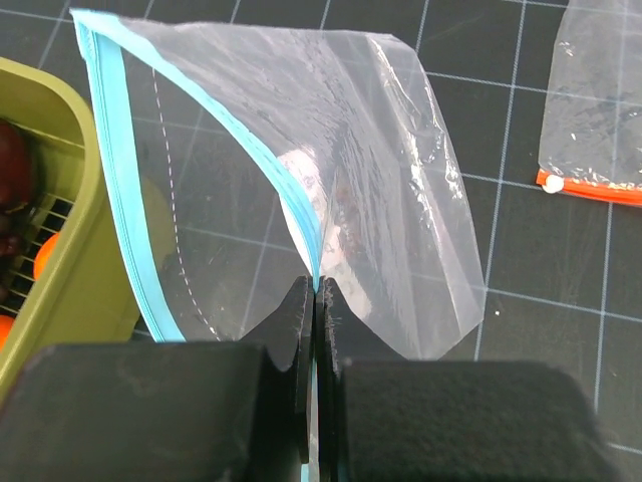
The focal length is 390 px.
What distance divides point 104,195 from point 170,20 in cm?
28.4

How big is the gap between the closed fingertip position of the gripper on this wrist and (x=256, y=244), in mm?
248

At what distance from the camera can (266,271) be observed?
38.0 centimetres

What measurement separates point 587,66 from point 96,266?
0.498 meters

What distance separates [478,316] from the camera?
1.168 feet

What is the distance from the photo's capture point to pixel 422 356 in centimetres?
35.0

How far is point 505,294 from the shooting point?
0.359 m

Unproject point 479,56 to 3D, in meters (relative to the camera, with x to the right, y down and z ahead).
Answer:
(0.168, -0.196, 0.415)

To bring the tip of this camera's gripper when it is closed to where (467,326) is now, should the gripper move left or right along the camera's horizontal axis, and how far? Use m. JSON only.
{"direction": "right", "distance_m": 0.135}

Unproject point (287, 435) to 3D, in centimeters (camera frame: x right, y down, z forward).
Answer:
(-0.6, 3.1, 6.3)

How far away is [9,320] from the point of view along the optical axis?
0.318 metres

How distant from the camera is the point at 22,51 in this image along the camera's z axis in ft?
1.488

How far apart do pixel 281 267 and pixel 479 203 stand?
0.202m

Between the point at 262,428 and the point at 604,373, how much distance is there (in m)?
0.400

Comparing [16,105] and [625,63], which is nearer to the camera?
[16,105]

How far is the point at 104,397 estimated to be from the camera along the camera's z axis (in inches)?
1.23

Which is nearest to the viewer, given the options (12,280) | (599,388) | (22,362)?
(22,362)

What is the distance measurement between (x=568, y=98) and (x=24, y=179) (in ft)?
1.727

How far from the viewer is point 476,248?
369 mm

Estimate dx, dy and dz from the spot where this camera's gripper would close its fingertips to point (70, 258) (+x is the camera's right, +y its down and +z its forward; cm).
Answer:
(-16.6, -0.6, 11.1)

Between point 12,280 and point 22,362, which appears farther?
point 12,280

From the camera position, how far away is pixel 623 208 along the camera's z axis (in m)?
0.369

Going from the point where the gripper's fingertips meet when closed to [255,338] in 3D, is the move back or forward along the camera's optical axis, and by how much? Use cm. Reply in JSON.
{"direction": "back", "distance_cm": 6.4}

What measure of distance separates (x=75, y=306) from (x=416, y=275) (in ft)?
0.959

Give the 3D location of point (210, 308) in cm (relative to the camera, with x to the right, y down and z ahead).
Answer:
(-10.9, 6.6, 38.2)

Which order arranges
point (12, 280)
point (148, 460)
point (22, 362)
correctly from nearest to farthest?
point (148, 460) → point (22, 362) → point (12, 280)

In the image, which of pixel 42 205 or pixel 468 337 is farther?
pixel 42 205
